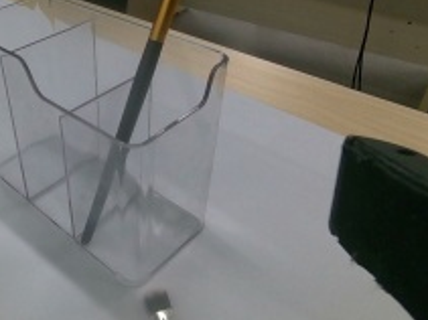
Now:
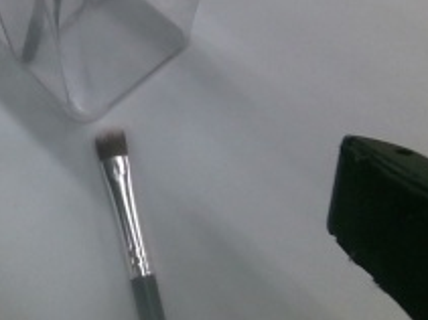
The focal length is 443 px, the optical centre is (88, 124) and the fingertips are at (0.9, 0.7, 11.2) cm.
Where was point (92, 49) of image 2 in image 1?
[137, 230]
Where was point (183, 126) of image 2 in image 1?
[211, 286]
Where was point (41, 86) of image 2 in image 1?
[97, 261]
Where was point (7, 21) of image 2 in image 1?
[74, 208]
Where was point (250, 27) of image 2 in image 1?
[247, 216]
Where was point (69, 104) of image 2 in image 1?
[121, 274]
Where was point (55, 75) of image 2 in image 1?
[109, 251]
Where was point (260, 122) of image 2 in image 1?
[269, 281]
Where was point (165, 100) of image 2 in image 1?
[193, 269]
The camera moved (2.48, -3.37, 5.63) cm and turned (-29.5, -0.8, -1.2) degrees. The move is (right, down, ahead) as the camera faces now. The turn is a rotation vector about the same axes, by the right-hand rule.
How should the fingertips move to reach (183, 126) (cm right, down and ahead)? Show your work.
Match in image 1: (211, 286)
Lens distortion: small
Without the rotation = (211, 286) rotated by (29.5, 0.8, 1.2) degrees = (211, 53)
Shift in y = 53 - 126 = -73 px
Pixels from centre = 53 - 124 = -71 px
Depth = (focal length · move down - pixels from centre · move ahead) / shift = (443 · (-3.37) - (-71) · 5.63) / (-73) = (-1492.91 - (-399.73)) / (-73) = -1093.18 / (-73) = 15.0 cm
Right of the camera = (x - centre x) · depth / focal length = (183 - 88) · 15.0 / 443 = 3.2 cm
Down from the camera = (y - centre y) · depth / focal length = (126 - 124) · 15.0 / 443 = 0.1 cm
Offset = (right, down, depth) - fingertips = (3.2, 0.1, 15.0) - (0.9, 0.7, 11.2) = (2.3, -0.6, 3.8) cm
Between the fingers? no
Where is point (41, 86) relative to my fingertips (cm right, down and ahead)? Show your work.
Match in image 1: (97, 261)
Lens distortion: small
Without the rotation = (97, 261) rotated by (29.5, 0.8, 1.2) degrees = (103, 28)
Shift in x = 103 - 41 = 62 px
Pixels from centre = 103 - 88 = 15 px
Depth = (focal length · move right - pixels from centre · move ahead) / shift = (443 · 2.48 - 15 · 5.63) / 62 = (1098.64 - 84.45) / 62 = 1014.19 / 62 = 16.4 cm
Right of the camera = (x - centre x) · depth / focal length = (41 - 88) · 16.4 / 443 = -1.7 cm
Down from the camera = (y - centre y) · depth / focal length = (86 - 124) · 16.4 / 443 = -1.4 cm
Offset = (right, down, depth) - fingertips = (-1.7, -1.4, 16.4) - (0.9, 0.7, 11.2) = (-2.6, -2.1, 5.2) cm
Between the fingers? no
